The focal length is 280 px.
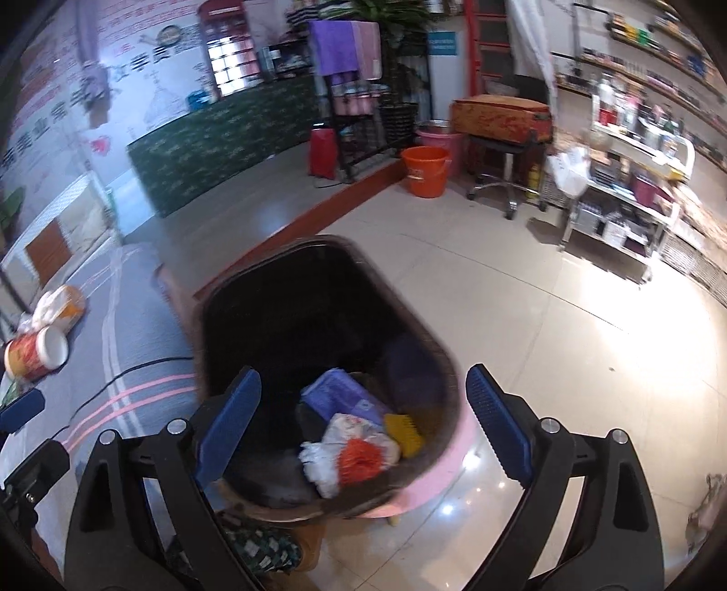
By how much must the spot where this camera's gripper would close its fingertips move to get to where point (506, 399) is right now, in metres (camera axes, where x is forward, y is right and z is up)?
(-0.049, 0.046, 0.001)

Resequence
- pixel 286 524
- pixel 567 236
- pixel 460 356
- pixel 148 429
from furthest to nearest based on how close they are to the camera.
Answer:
pixel 567 236 > pixel 460 356 > pixel 148 429 > pixel 286 524

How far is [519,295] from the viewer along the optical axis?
96.8cm

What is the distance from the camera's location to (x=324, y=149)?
1.529 meters

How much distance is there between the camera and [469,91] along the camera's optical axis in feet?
4.534

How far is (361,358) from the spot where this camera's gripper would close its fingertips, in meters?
0.359

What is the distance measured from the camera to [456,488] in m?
0.563

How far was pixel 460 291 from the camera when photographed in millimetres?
1027

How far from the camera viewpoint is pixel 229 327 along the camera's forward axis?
325 mm

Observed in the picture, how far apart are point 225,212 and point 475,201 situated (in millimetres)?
1538

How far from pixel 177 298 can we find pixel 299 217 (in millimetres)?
1125

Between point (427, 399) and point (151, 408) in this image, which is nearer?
point (151, 408)

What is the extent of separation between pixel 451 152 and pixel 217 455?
188.7 centimetres

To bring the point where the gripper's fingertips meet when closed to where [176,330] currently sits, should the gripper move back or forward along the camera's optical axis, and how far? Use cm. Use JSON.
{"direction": "forward", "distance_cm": 11.2}

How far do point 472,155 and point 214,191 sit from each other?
2.010 m

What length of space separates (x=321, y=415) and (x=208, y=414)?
15.96 inches

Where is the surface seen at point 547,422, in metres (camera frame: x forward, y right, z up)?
(0.067, 0.056, -0.040)

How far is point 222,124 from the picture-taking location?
1.824 meters

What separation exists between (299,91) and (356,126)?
129.7cm

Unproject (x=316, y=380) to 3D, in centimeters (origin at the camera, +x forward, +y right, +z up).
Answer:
(48.1, -9.0, -15.3)

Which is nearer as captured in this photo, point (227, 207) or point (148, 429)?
point (148, 429)

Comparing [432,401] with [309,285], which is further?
[309,285]

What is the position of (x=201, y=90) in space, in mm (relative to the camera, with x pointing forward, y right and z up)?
(1756, -1559, 1930)

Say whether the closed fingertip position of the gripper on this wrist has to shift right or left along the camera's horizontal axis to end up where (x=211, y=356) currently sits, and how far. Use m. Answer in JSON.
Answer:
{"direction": "left", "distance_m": 0.162}

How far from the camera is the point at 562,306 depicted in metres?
0.893

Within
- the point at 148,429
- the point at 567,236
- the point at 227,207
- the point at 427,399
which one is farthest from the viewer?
the point at 227,207

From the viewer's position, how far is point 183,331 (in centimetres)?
25.1
